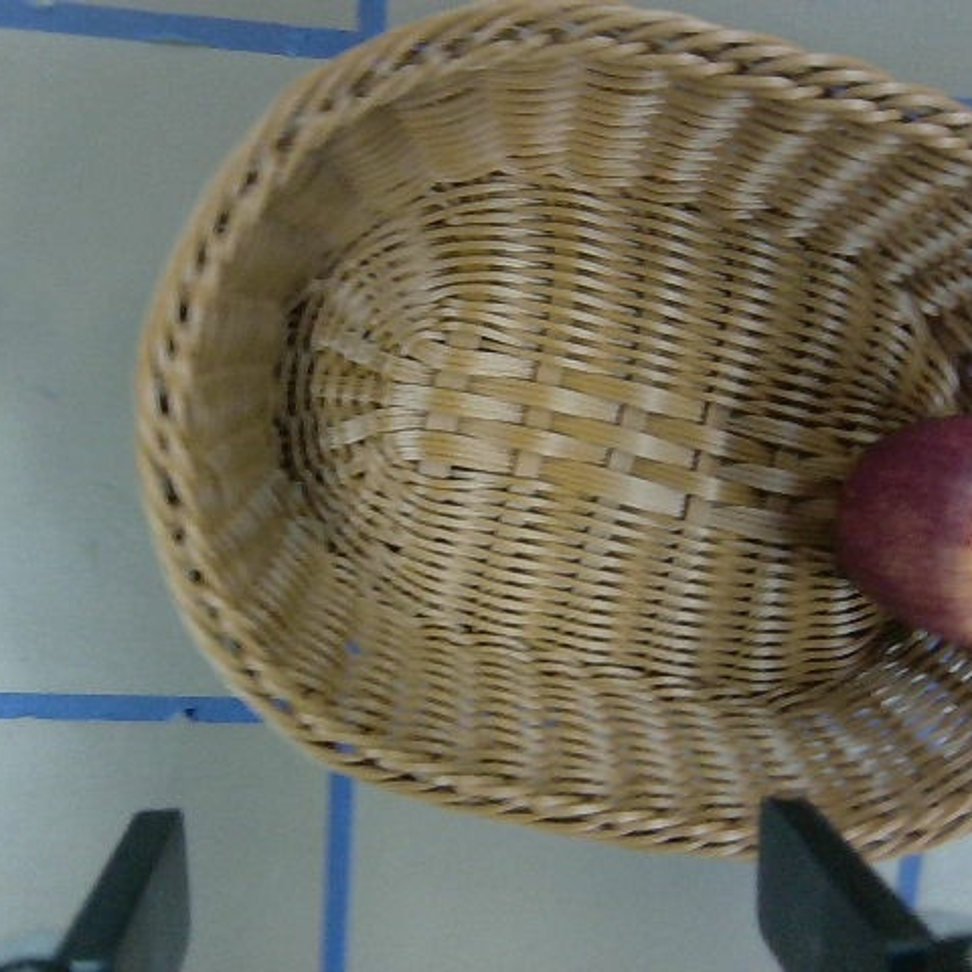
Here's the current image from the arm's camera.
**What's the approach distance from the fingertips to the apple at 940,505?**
roughly 15.1 centimeters

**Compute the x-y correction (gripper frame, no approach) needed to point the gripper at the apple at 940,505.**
16.4 centimeters to the right / 3.5 centimeters up

